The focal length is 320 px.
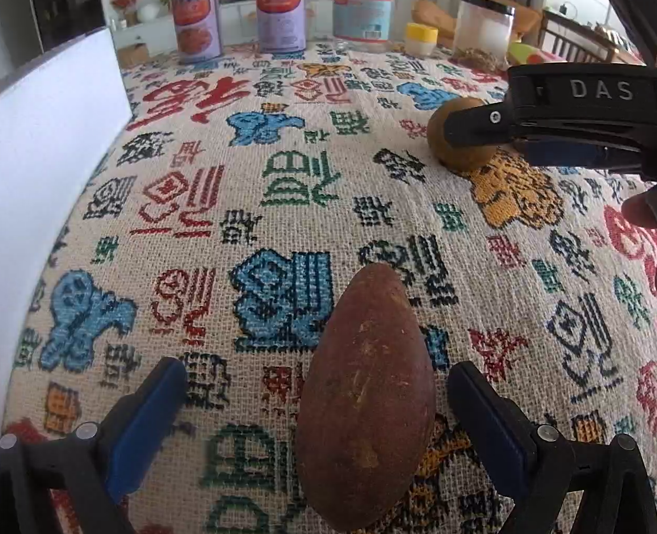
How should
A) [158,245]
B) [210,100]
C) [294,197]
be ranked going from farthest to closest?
[210,100]
[294,197]
[158,245]

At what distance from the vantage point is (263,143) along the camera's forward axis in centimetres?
20.3

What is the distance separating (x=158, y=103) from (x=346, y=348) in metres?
0.301

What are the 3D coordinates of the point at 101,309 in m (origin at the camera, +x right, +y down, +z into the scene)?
(-0.104, 0.019, 0.122)

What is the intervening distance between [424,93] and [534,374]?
273 mm

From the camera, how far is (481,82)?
0.328m

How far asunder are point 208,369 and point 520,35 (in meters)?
2.428

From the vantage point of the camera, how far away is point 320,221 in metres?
0.158

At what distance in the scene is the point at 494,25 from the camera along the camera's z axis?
0.315m

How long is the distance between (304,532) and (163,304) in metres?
0.106

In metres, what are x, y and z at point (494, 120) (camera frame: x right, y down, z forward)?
(0.076, -0.066, 0.122)

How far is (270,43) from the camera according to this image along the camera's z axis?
0.334 meters

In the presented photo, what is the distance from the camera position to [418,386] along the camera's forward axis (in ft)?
0.276

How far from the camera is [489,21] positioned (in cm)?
31.0

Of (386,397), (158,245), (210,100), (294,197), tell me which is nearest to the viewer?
(386,397)

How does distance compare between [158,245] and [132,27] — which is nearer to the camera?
[158,245]

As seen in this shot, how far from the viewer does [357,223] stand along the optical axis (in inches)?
6.22

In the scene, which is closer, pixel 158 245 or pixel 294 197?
pixel 158 245

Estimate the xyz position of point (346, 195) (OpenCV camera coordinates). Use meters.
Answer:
(0.010, -0.038, 0.171)

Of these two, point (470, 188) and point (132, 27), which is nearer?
point (470, 188)

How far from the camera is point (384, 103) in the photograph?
0.252 m

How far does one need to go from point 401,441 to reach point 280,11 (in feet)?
1.395

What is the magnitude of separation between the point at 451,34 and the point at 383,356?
1.989 m
